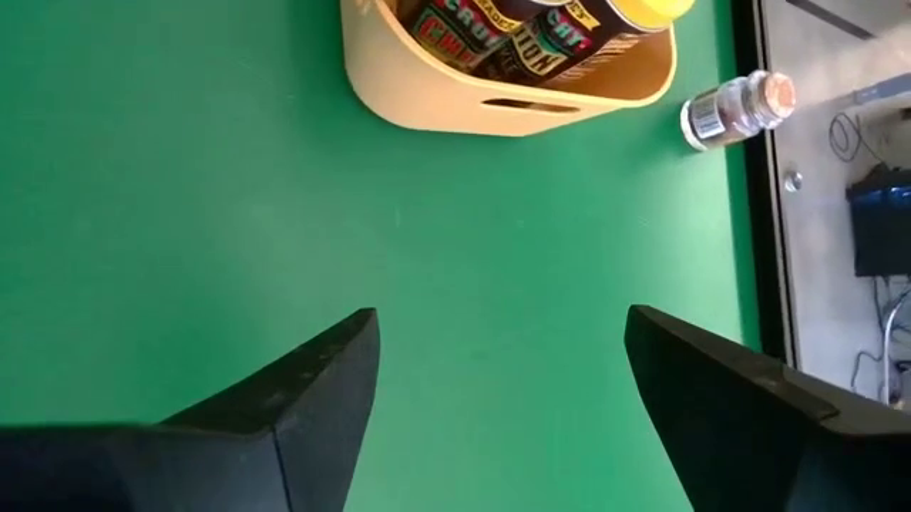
**How far is the yellow tray at 426,98 laterally from where the fingertips are?**
left by 21 millimetres

**how far in front of the tool tip is the yellow tray at 426,98, along the approach**
about 98 millimetres

